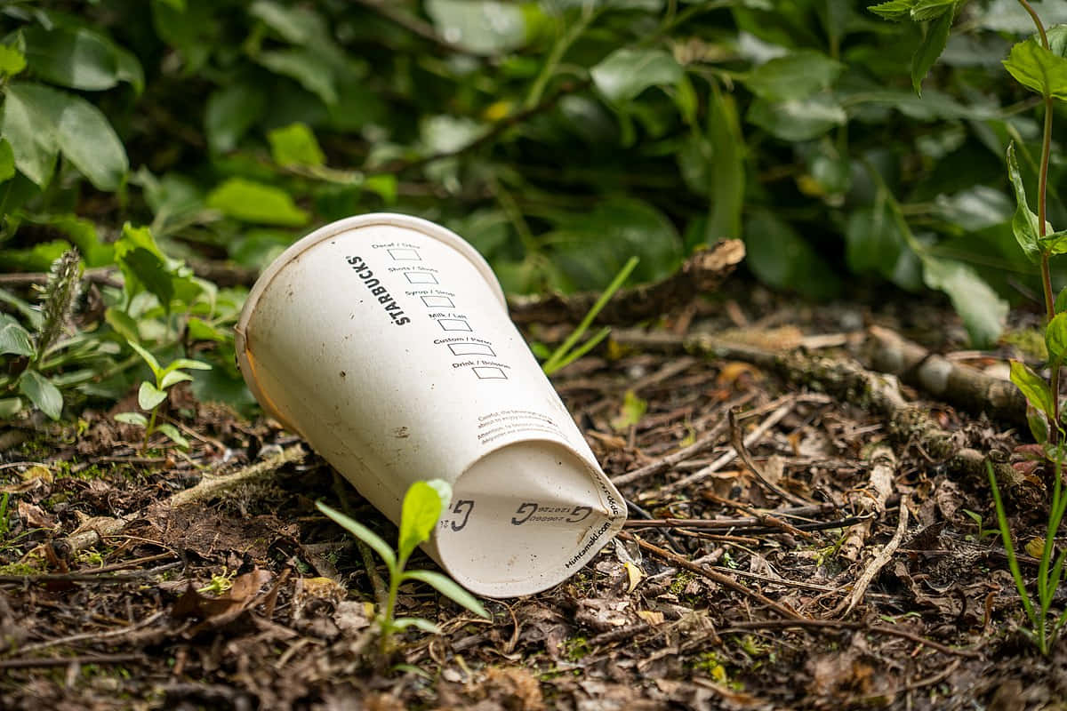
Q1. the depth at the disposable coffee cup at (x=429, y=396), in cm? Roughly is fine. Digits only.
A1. 39

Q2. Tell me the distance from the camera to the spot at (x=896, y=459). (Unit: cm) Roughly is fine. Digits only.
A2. 46

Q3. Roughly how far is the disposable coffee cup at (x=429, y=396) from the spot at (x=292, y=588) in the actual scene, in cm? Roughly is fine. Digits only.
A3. 6

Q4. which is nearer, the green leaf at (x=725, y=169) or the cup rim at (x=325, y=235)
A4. cup rim

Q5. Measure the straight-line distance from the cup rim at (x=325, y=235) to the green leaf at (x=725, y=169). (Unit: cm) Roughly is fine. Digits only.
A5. 21

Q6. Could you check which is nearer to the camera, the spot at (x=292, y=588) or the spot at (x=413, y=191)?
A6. spot at (x=292, y=588)

